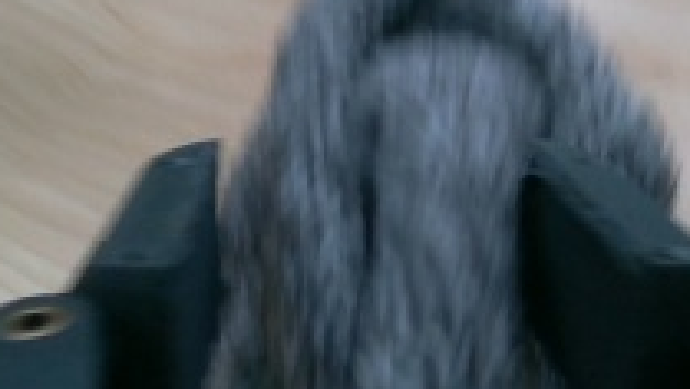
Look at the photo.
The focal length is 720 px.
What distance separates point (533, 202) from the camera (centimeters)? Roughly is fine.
~9 cm

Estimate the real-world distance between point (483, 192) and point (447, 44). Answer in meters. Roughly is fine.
~0.03 m

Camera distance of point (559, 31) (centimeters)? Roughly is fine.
~12 cm

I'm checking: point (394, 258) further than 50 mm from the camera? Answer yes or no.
yes

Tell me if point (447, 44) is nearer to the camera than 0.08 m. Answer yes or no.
no

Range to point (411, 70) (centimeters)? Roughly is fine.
~11 cm

